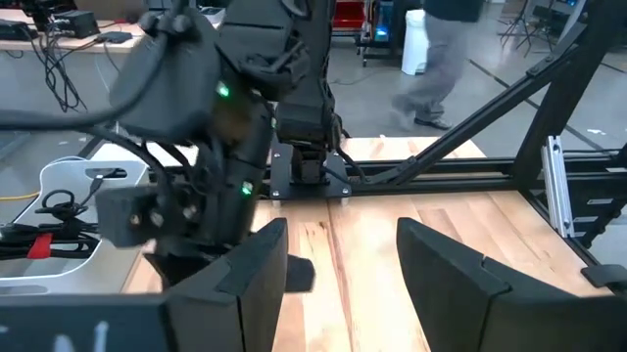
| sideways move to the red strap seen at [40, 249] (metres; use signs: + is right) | -0.325 |
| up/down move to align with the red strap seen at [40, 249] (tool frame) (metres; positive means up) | -0.143 |
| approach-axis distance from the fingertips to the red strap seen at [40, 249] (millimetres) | 211 |
